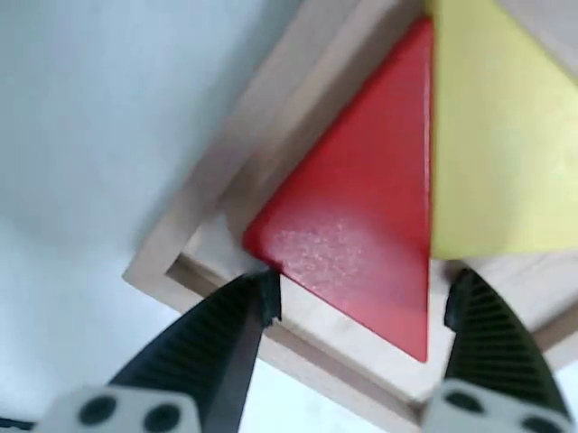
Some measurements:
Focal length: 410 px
Q1. Depth estimate for the yellow triangle at [498, 135], please. Reply in plain English.
A1. In camera coordinates, the yellow triangle at [498, 135] has a depth of 0.109 m.

Q2. How far into the scene is the tray at [226, 212], counting from the camera? Reply in plain English.
A2. Seen from the camera, the tray at [226, 212] lies at a depth of 0.132 m.

Q3. Tell me the distance between the spot at [539, 265] and the yellow triangle at [498, 135]. Reply in plain English.
A3. The 3D distance between the spot at [539, 265] and the yellow triangle at [498, 135] comes to 0.054 m.

Q4. farther from camera: the spot at [200, 411] than the red triangle at [361, 198]? Answer yes or no.
A4. No.

Q5. How far into the scene is the spot at [317, 390], counting from the camera? Reply in plain English.
A5. The distance between the lens and the spot at [317, 390] is 0.158 m.

